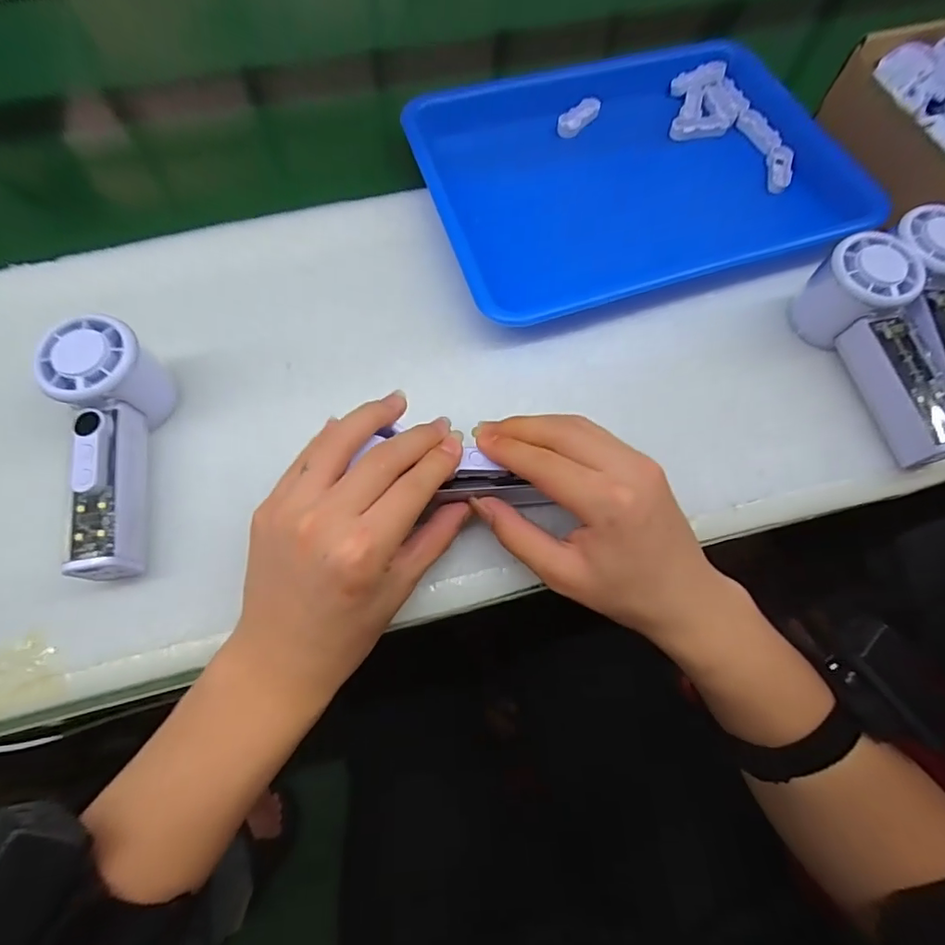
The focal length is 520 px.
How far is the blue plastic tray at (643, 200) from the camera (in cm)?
43.4
